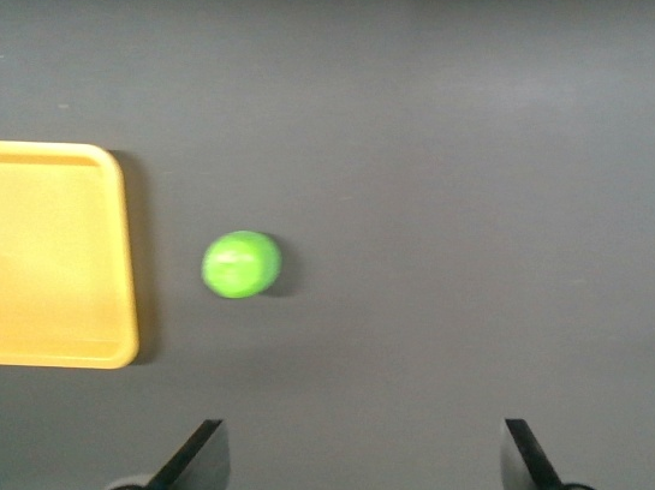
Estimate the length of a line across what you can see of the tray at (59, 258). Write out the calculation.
Physical span ≈ 26.6 cm
Opposite edges: (69, 144), (69, 366)
Span in pixels = 366 − 144 = 222 px
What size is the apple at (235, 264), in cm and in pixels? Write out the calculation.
Physical span ≈ 8.9 cm
Opposite edges: (202, 264), (281, 264)
Span in pixels = 281 − 202 = 79 px
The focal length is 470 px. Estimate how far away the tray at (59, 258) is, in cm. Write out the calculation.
Distance from the camera = focal length × physical span / span in pixels = 470 × 26.6 / 222 = 56.3 cm
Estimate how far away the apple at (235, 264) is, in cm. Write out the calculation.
Distance from the camera = focal length × physical span / span in pixels = 470 × 8.9 / 79 = 52.9 cm
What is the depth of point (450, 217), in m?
0.540
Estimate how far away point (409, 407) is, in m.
0.595
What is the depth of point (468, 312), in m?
0.565
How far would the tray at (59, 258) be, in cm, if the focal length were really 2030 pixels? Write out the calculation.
Distance from the camera = focal length × physical span / span in pixels = 2030 × 26.6 / 222 = 243.2 cm
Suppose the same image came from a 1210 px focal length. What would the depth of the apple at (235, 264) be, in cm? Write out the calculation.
Distance from the camera = focal length × physical span / span in pixels = 1210 × 8.9 / 79 = 136.3 cm
